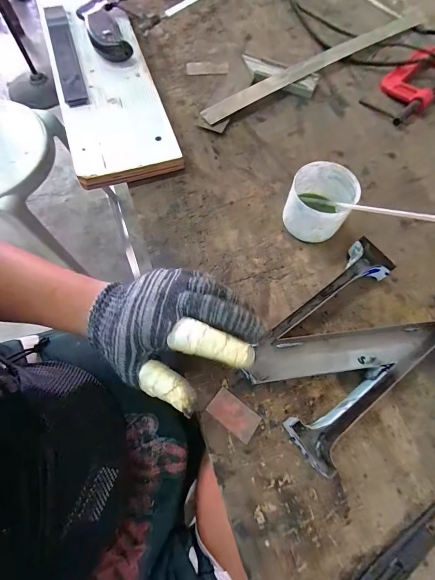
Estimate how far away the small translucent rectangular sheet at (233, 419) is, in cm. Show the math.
Edges: (213, 398), (254, 432)
Real size ~ 4.8 cm
Size in pixels = sqrt((254 - 213)**2 + (432 - 398)**2) = 53 px
Focal length ~ 290 px
Distance from the camera = focal length * real size / size in pixels = 290 * 4.8 / 53 = 26.3 cm
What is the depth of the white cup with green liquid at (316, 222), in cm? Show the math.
Edges: (320, 161), (320, 242)
Real size ~ 8.7 cm
Size in pixels = 242 - 161 = 81 px
Distance from the camera = focal length * real size / size in pixels = 290 * 8.7 / 81 = 31.1 cm
